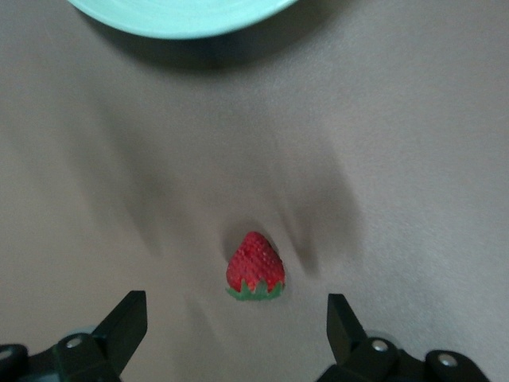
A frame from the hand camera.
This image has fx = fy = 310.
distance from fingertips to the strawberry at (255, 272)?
approx 0.024 m
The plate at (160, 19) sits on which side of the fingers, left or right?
For the plate at (160, 19), it's left.
